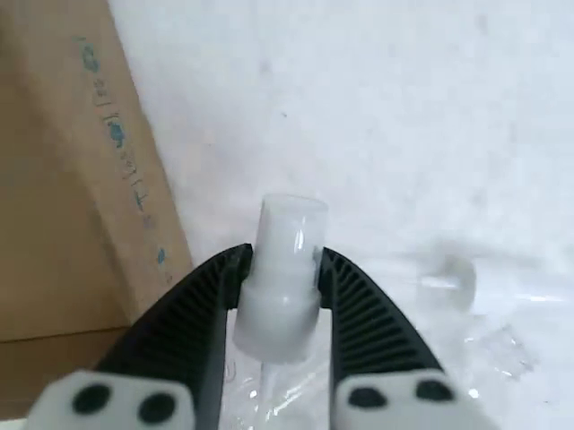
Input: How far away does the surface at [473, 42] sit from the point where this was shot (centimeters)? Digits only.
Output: 13.4
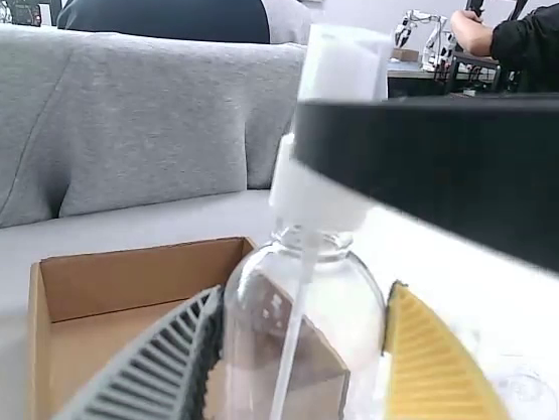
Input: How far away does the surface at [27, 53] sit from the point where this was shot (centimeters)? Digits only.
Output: 35.4
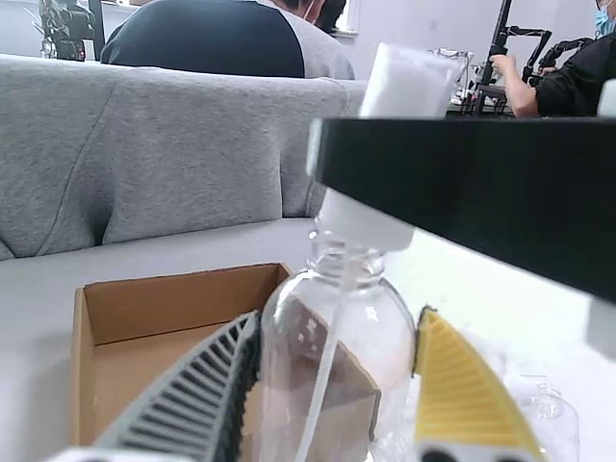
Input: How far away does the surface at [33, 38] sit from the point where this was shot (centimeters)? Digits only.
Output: 201.4
